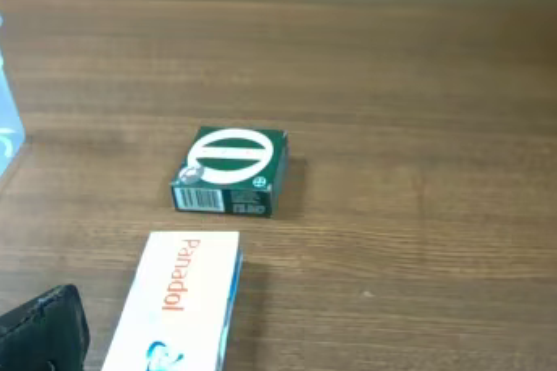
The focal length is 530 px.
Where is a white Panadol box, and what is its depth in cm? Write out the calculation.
Location: (170, 324)
Edges: (120, 316), (227, 334)
Size in pixels = √((227 − 120)² + (334 − 316)²) = 109 px
Actual size ≈ 5.2 cm
Depth = focal length × actual size / size in pixels = 530 × 5.2 / 109 = 25.3 cm
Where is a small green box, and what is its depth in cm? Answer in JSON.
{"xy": [230, 170], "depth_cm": 33.5}
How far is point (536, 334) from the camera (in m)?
0.28
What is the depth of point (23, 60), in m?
0.49
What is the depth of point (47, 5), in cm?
58.6
